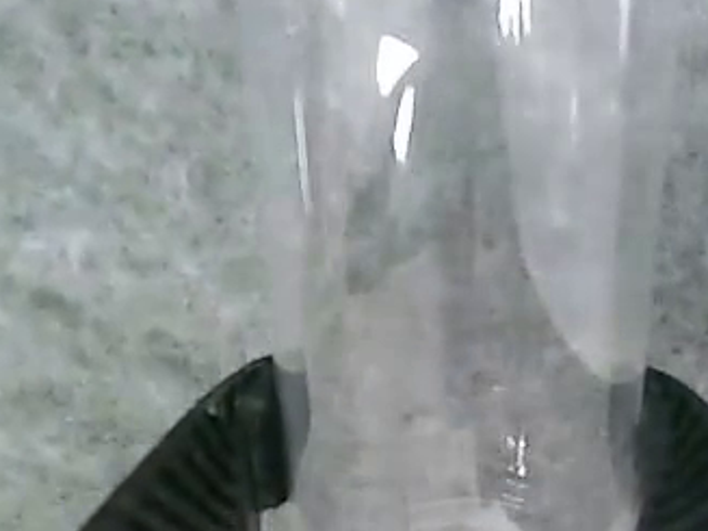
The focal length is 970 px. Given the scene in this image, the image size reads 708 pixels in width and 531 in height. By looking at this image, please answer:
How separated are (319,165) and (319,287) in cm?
1.6

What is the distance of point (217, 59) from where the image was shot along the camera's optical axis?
123 mm

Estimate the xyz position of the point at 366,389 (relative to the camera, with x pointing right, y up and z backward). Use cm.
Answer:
(0.2, -1.6, -13.0)

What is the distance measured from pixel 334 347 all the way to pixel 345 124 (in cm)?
3.0

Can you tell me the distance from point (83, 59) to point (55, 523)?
7.1 centimetres

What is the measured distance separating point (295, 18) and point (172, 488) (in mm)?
53

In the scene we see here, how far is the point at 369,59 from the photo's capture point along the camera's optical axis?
112 mm

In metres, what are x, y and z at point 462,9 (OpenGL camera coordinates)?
(0.012, 0.028, -0.107)

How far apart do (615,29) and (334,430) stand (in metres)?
0.064

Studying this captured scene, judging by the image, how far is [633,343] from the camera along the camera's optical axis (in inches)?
4.92

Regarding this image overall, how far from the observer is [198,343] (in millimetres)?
140

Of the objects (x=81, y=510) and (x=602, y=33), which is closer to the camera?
(x=602, y=33)

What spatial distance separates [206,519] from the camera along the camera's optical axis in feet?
0.342

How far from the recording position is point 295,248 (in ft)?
0.411

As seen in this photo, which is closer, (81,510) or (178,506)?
(178,506)

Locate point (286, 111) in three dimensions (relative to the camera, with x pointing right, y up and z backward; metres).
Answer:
(-0.008, 0.018, -0.118)

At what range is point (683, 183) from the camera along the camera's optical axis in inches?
4.69

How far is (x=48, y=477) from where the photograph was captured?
0.152 metres

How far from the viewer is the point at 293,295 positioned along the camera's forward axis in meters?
0.128

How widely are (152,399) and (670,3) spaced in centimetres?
8.8
